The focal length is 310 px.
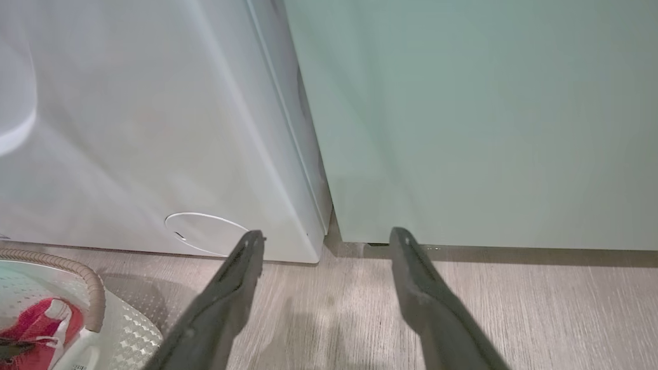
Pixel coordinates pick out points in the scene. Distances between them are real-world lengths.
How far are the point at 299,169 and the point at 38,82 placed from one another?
0.178 m

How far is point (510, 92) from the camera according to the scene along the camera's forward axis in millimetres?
155

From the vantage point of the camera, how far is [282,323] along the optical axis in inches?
14.45

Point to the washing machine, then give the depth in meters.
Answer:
(120, 98), 0.183 meters

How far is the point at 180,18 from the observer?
5.45 inches

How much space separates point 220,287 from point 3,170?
1.162ft

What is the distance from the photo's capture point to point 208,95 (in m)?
0.174

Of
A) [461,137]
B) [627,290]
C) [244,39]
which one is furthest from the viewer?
[627,290]

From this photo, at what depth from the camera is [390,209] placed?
0.258 m

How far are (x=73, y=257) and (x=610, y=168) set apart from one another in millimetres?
663

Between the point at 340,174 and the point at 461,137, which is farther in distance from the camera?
the point at 340,174

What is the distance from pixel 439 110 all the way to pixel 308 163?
0.118 m

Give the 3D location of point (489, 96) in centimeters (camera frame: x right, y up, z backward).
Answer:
(8.2, 4.5, -15.8)

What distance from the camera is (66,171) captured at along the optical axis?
0.859 feet

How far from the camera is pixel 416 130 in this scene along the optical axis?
7.19 inches

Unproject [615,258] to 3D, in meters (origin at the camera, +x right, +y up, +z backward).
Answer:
(0.335, -0.086, -0.351)

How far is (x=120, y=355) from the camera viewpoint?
0.876 feet

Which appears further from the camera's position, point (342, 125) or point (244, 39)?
point (342, 125)
